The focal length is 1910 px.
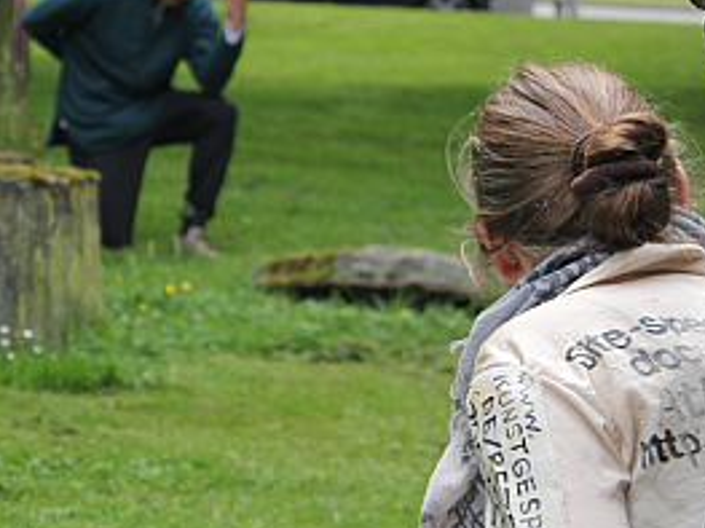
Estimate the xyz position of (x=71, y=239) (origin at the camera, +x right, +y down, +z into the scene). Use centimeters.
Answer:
(-100, -9, 679)

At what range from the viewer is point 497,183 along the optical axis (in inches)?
96.5

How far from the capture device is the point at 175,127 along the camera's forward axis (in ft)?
31.5

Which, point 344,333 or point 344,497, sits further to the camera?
point 344,333

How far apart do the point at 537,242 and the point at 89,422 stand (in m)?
3.80

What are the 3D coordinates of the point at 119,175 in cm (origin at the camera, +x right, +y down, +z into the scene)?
(-114, -43, 928)

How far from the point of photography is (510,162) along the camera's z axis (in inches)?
96.0

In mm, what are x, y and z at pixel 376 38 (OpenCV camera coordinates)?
(276, -2567, 21773)

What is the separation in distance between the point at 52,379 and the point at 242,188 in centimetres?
555

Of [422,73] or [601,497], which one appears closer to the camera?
[601,497]

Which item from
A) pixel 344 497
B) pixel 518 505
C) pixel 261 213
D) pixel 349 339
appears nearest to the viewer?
pixel 518 505

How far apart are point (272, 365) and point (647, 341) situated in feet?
16.4

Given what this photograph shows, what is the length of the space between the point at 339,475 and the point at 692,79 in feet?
45.6

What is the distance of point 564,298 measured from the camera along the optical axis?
2300 mm

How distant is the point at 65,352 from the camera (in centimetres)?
677

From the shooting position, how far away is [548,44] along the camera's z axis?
21.5m

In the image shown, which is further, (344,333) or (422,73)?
(422,73)

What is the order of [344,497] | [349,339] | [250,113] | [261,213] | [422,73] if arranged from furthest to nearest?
[422,73]
[250,113]
[261,213]
[349,339]
[344,497]

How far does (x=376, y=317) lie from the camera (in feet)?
26.2

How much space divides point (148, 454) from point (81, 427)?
37 cm

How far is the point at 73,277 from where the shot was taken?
22.5ft

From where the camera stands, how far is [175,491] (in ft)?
17.8

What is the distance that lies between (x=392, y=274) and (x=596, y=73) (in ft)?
19.1
